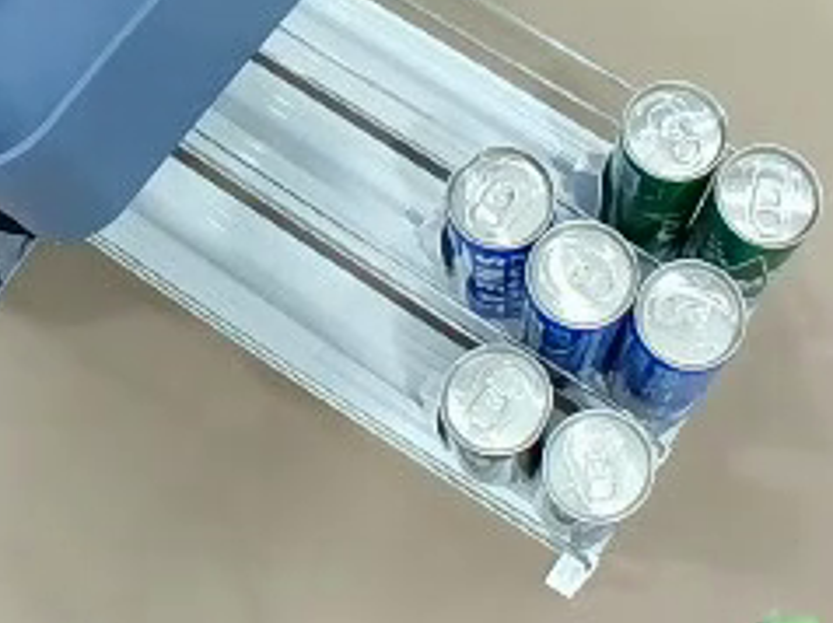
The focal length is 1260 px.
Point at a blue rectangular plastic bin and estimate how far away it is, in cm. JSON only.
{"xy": [33, 64], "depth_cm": 53.4}
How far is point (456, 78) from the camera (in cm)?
74.6
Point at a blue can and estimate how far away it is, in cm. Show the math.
Pixel: (579, 267)
Edges: (527, 276), (625, 314)
Size in the image = sqrt((625 - 527)^2 + (314 - 276)^2) = 105 px
Real size: about 4.7 cm
Distance from the camera = focal length * real size / size in the image = 1260 * 4.7 / 105 = 56.4 cm
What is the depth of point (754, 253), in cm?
58.2
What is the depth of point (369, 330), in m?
0.704
